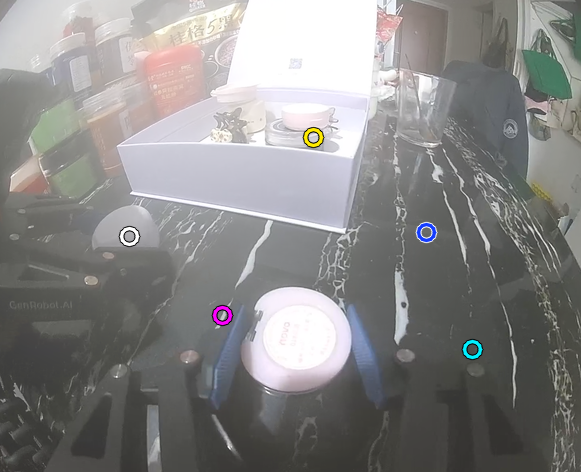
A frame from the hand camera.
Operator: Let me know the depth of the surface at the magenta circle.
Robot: 0.129 metres
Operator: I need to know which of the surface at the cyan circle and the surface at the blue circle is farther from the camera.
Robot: the surface at the blue circle
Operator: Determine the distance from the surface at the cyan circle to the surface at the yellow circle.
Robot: 0.231 metres
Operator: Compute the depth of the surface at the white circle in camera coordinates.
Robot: 0.131 metres
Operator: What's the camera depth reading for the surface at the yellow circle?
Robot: 0.241 metres
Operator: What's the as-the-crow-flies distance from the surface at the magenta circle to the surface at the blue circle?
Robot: 0.160 metres
